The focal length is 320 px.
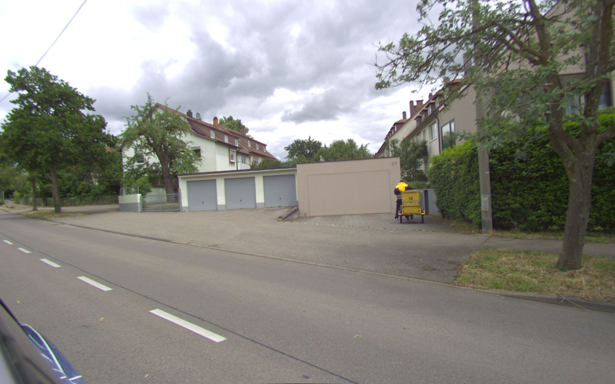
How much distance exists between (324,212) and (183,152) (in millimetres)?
18198

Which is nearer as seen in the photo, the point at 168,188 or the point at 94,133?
the point at 94,133

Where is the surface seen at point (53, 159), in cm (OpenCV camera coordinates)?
(-1630, -201, 2095)

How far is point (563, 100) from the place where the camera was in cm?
410

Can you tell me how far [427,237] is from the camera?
348 inches

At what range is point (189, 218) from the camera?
725 inches

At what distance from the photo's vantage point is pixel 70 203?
1636 inches

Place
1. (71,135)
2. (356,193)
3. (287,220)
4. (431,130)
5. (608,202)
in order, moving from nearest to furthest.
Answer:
1. (608,202)
2. (287,220)
3. (356,193)
4. (71,135)
5. (431,130)

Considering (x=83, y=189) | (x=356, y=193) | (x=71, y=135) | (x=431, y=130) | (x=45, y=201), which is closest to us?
(x=356, y=193)

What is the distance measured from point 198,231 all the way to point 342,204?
889 centimetres

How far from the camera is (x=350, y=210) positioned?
1870 cm

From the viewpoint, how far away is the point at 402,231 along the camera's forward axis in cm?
1017

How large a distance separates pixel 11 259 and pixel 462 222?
1346 cm

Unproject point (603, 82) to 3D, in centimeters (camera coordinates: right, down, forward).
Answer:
(403, -141, 428)

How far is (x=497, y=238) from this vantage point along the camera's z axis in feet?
26.6

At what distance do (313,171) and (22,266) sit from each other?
13.9m

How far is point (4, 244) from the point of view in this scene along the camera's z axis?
11607mm

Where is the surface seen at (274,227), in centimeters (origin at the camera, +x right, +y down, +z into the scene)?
(-110, 140, 1255)

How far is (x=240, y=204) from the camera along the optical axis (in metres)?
21.8

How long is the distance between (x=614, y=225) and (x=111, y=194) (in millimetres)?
48520

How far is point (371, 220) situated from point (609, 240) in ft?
26.8

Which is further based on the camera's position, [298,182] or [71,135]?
[71,135]

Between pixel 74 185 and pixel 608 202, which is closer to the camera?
pixel 608 202
